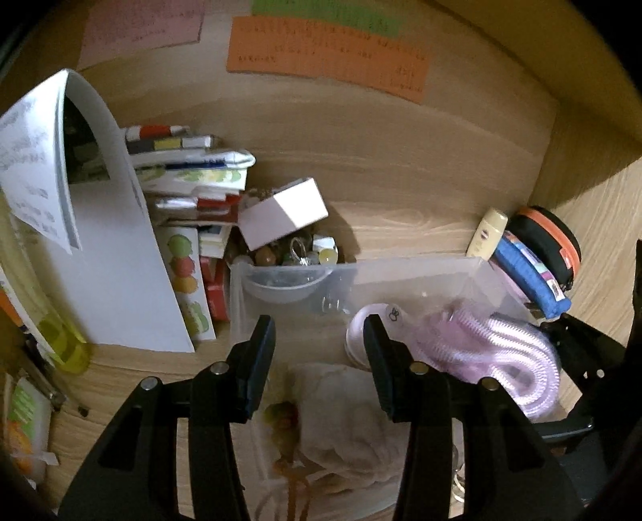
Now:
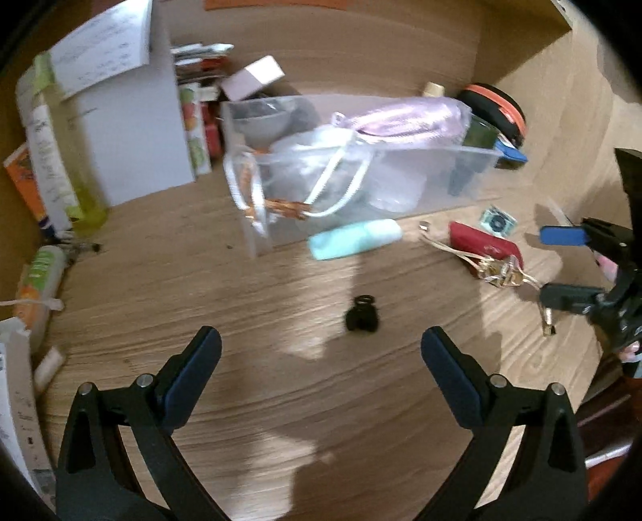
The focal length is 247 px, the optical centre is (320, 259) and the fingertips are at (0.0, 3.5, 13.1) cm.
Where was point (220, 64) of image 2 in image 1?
[228, 204]
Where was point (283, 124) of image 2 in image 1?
[312, 291]
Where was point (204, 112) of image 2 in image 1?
[204, 270]
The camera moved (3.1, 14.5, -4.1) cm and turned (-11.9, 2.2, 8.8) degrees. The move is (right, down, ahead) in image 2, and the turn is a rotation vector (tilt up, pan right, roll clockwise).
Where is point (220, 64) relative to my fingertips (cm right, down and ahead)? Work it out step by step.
Same point in image 1: (228, 204)
Lens distortion: too large to triangulate
Depth ≈ 17.6 cm
Right of the camera ≈ -10.2 cm
Down from the camera ≈ -19.7 cm
From the fingertips = (right, down, depth) - fingertips = (-10.2, -19.7, 17.6) - (0.0, 3.5, 13.1) = (-10.2, -23.2, 4.5) cm
Would the fingertips close on that exact spot? no
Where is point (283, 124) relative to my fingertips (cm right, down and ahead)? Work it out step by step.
Same point in image 1: (312, 291)
Lens distortion: too large to triangulate
Depth ≈ 25.6 cm
Right of the camera ≈ -4.4 cm
Down from the camera ≈ -15.8 cm
From the fingertips = (right, down, depth) - fingertips = (-4.4, -15.8, 25.6) - (0.0, 3.5, 13.1) = (-4.4, -19.3, 12.5) cm
Would the fingertips close on that exact spot? no
